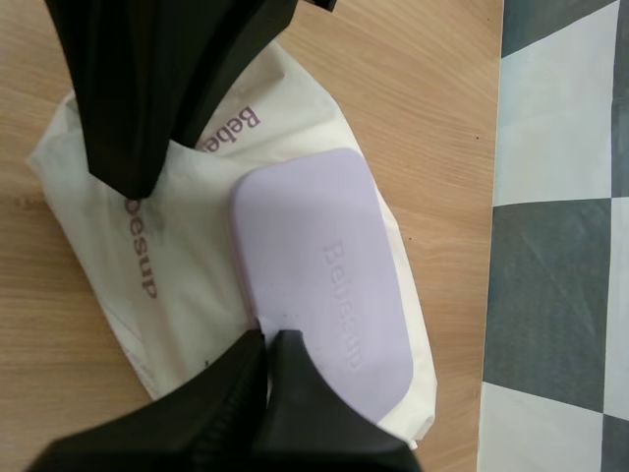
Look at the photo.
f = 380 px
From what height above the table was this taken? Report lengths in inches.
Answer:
7.4 inches
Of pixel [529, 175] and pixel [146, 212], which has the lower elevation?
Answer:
Pixel [529, 175]
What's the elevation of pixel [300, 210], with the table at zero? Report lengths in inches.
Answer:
3.4 inches
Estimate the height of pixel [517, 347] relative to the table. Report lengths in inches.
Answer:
1.0 inches
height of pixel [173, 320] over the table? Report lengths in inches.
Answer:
2.4 inches
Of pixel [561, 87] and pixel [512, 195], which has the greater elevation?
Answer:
Pixel [561, 87]
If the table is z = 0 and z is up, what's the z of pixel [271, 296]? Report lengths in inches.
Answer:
3.4 inches
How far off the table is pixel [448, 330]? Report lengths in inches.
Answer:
0.0 inches
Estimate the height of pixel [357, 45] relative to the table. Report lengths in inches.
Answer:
0.0 inches
